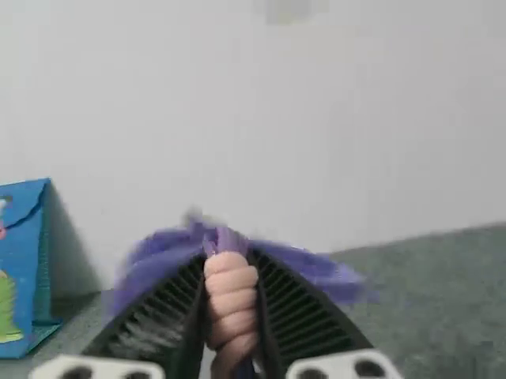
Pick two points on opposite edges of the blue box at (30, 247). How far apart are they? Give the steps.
True span ≈ 25.0 cm
Endpoints: (30, 181), (30, 350)
Span in the image = 350 - 181 = 169 px
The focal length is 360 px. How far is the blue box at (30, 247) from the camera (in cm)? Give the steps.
Depth = focal length · true span / span in the image = 360 · 25.0 / 169 = 53.3 cm
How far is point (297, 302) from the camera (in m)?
0.094
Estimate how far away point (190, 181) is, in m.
0.517
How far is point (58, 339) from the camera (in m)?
0.527
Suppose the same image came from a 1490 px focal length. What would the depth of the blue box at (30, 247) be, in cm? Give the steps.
Depth = focal length · true span / span in the image = 1490 · 25.0 / 169 = 220.4 cm
